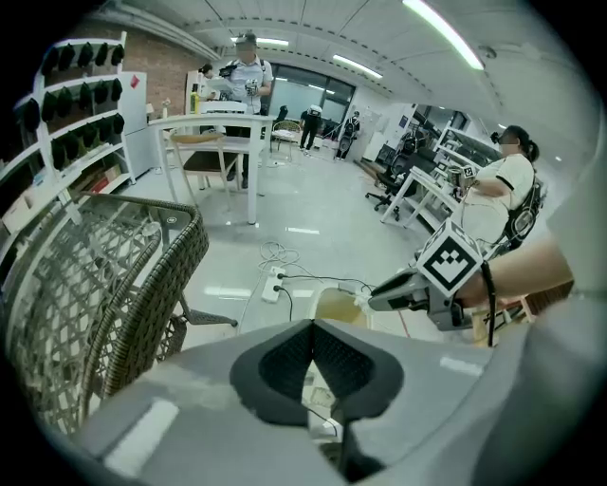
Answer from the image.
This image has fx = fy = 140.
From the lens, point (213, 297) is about 0.68 meters away.
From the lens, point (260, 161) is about 2.09 meters away.
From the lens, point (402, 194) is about 1.42 meters away.
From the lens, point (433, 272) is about 0.14 meters away.
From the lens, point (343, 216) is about 1.54 meters away.
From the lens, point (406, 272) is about 0.23 meters away.
